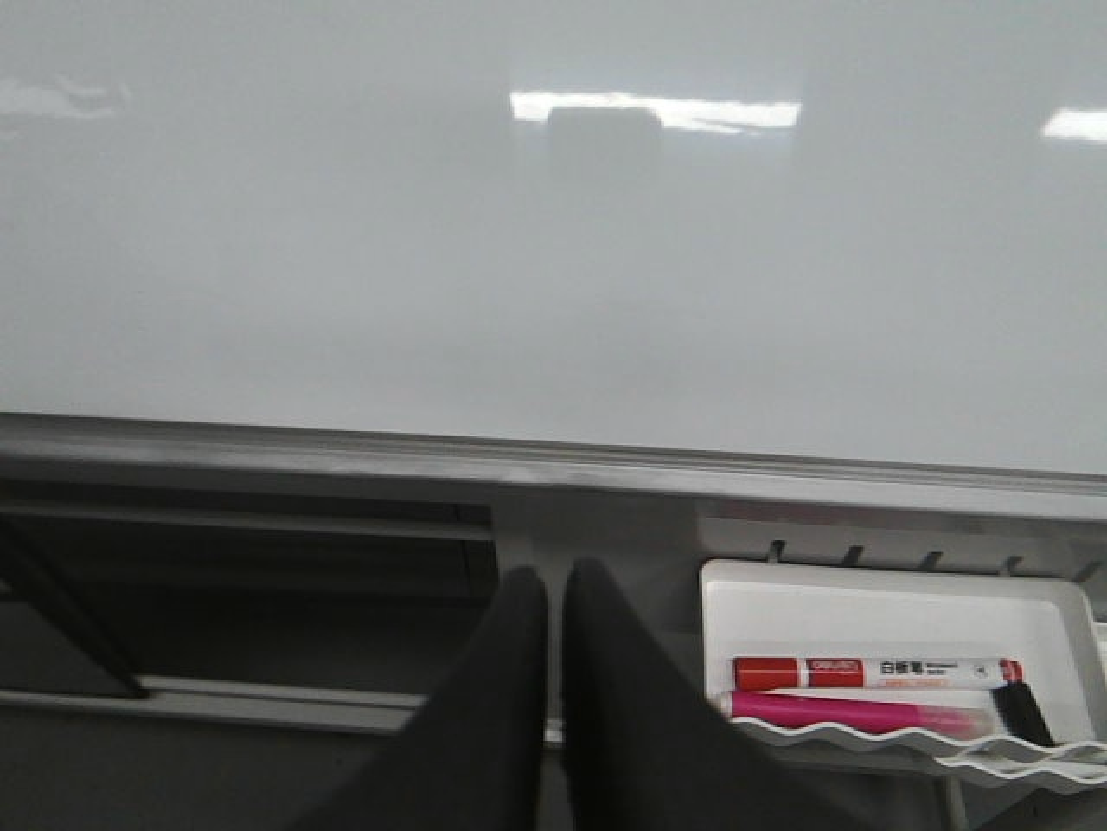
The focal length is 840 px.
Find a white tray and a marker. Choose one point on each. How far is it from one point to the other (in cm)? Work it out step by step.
White tray: at (763, 606), depth ≈ 44.8 cm
Marker: at (755, 674), depth ≈ 42.6 cm
Offset across the image ≈ 3.0 cm
Depth offset = 44.8 - 42.6 = 2.2 cm
Straight-line distance = √(offset across the image² + depth offset²) = √(3.0² + 2.2²) = 3.7 cm
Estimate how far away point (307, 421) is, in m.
0.339
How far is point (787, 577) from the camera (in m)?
0.451
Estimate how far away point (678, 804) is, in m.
0.063
